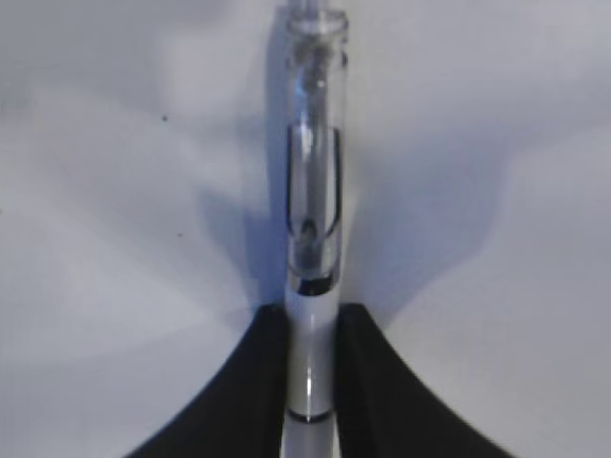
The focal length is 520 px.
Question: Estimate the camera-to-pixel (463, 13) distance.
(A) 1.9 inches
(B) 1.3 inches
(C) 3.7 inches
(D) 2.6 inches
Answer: (C)

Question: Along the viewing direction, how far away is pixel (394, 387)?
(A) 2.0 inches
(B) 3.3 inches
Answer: (B)

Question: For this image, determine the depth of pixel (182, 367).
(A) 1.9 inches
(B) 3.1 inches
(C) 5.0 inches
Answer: (C)

